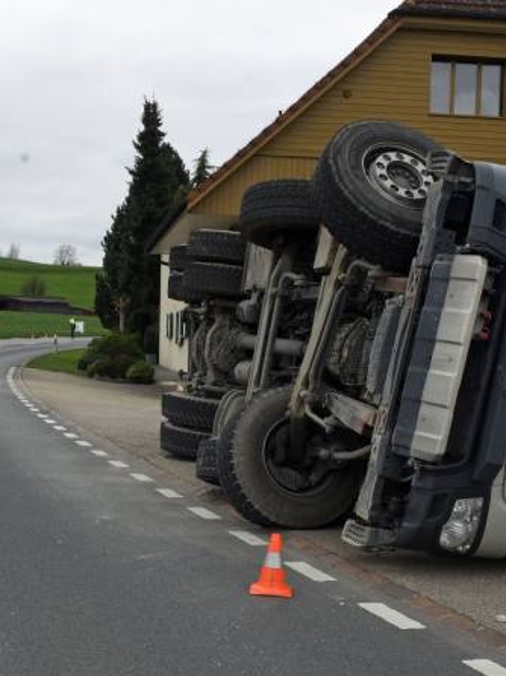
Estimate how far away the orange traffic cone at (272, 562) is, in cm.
592.6
